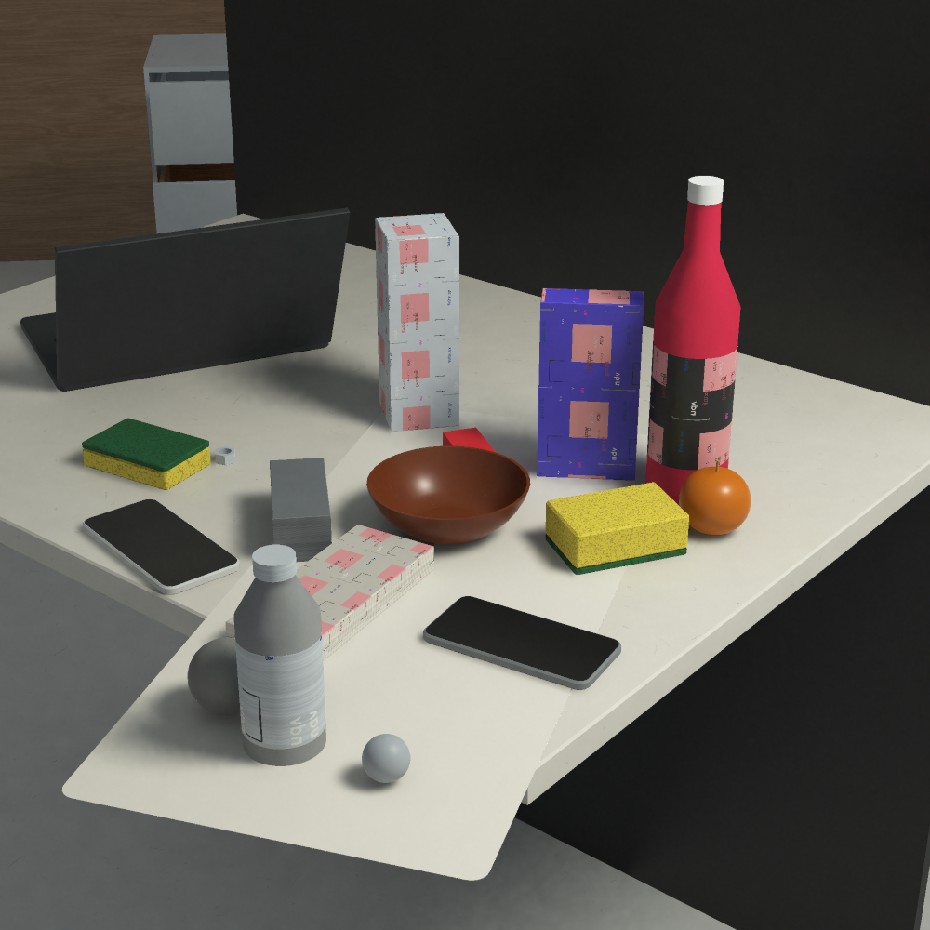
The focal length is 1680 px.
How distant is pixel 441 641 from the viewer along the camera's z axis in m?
1.338

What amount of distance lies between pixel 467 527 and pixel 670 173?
0.607 meters

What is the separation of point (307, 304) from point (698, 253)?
530 millimetres

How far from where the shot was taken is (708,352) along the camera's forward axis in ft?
4.873

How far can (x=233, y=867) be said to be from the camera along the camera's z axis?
232.3 centimetres

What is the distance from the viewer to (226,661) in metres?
1.229

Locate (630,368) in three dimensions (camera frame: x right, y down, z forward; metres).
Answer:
(0.153, -0.089, 1.554)

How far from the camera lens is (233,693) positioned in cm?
122.9

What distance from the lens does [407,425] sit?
1703 mm

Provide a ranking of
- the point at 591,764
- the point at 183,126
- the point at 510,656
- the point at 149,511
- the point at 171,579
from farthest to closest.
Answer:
the point at 183,126 → the point at 591,764 → the point at 149,511 → the point at 171,579 → the point at 510,656

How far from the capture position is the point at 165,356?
5.951ft

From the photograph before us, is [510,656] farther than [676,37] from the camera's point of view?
No

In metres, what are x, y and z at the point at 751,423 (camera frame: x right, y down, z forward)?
(0.294, -0.042, 1.722)

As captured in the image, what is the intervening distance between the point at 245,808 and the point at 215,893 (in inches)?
46.61

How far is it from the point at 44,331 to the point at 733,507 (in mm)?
860

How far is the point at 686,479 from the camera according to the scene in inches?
59.23

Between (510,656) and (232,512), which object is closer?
(510,656)
